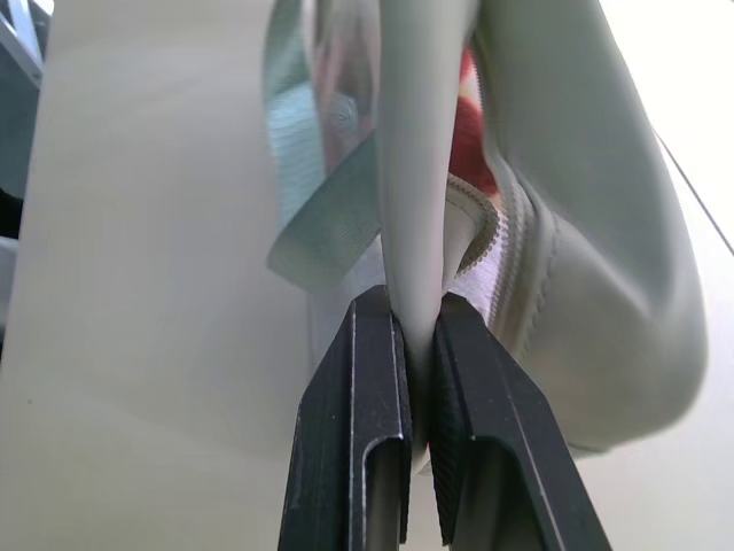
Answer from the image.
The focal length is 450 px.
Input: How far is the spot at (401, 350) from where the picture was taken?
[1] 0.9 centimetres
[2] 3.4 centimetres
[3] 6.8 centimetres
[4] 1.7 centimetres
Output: [3] 6.8 centimetres
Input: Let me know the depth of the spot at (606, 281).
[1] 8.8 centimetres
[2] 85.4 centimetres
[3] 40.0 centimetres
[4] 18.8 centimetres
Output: [1] 8.8 centimetres
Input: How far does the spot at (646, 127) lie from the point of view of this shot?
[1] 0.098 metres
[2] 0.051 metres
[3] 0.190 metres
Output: [1] 0.098 metres
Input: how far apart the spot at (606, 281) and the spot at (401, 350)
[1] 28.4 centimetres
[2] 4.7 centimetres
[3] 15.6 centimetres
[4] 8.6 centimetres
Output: [2] 4.7 centimetres
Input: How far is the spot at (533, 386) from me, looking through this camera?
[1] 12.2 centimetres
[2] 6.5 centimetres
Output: [2] 6.5 centimetres
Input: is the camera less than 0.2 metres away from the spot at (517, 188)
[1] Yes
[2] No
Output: [1] Yes
